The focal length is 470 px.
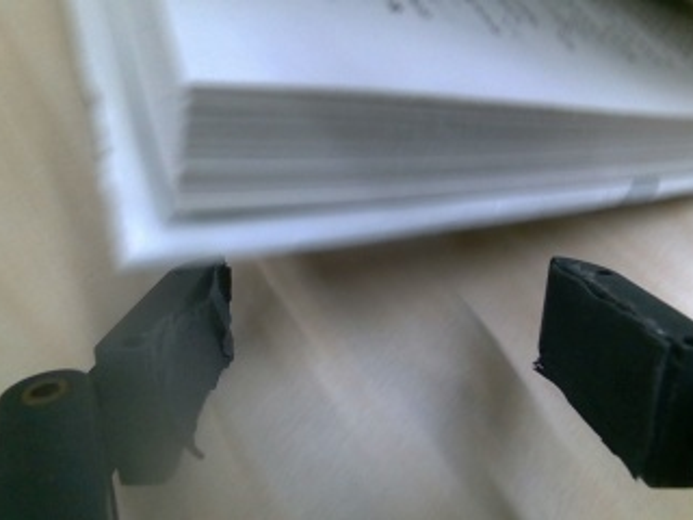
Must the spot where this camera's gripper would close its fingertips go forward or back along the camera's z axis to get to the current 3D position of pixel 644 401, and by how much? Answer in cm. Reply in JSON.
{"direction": "back", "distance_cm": 4.3}

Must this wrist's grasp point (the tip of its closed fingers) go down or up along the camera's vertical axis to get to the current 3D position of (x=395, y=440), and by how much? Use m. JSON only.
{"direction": "down", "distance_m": 0.033}

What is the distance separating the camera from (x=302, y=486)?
0.313 ft

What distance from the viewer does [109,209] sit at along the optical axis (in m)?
0.118

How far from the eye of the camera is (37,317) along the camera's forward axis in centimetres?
10.2

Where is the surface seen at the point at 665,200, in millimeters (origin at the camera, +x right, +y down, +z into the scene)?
(105, -19, 153)

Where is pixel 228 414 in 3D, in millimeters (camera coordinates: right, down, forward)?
(-25, 33, 100)

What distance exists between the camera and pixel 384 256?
0.126 metres

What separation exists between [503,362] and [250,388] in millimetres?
61

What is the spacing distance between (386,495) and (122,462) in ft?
0.179

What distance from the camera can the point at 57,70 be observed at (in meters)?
0.138

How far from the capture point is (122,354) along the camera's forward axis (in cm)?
6.0

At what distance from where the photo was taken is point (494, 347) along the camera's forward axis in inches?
4.65

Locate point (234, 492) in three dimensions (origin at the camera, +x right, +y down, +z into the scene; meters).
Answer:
(-0.022, 0.046, 0.093)

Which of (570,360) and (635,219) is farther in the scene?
(635,219)

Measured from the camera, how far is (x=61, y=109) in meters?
0.131

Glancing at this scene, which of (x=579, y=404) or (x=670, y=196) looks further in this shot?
(x=670, y=196)

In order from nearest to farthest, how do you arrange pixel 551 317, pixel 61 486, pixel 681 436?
pixel 61 486 → pixel 681 436 → pixel 551 317

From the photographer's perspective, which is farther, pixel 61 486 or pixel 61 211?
pixel 61 211

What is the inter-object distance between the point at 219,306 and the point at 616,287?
0.069 meters

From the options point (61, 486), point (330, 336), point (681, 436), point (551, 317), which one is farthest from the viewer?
point (330, 336)

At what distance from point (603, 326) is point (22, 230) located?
0.414 feet

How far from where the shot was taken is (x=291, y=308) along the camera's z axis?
114mm

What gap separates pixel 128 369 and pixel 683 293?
5.77 inches

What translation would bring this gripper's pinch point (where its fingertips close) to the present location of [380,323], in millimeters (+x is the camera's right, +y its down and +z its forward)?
(0, 9, 4)

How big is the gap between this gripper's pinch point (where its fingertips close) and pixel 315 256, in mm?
20

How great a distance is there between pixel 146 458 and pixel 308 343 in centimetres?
4.9
